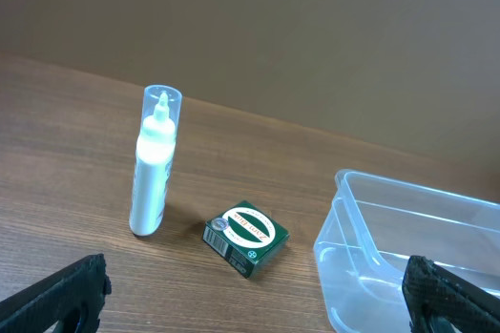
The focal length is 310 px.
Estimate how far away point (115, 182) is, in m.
0.348
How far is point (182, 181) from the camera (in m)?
0.382
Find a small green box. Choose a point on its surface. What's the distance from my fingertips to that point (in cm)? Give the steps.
Where the fingertips would meet: at (254, 271), depth ≈ 9.5 cm
Small green box: at (244, 236), depth ≈ 29.8 cm
Ahead = object depth - fingertip depth = 29.8 - 9.5 = 20.3 cm
Right of the fingertips ≈ -1.1 cm
Down from the fingertips ≈ 3.8 cm
Distance = √(ahead² + right² + down²) = √(20.3² + (-1.1)² + 3.8²) = 20.7 cm
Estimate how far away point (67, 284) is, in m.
0.076
